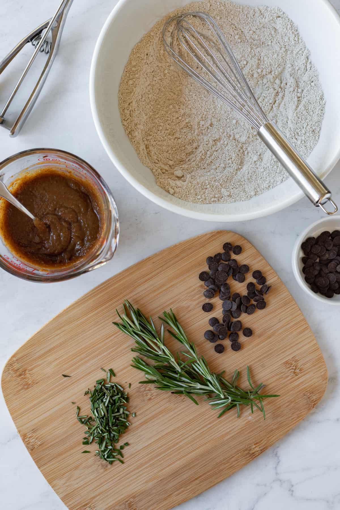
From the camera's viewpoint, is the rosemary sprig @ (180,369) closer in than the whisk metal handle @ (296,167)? No
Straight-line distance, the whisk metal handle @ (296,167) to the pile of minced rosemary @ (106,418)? Roughly 325 mm
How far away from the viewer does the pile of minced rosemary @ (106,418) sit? Roughly 540 mm
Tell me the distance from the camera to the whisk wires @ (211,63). Roughly 518 mm
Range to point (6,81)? Roughly 551 mm
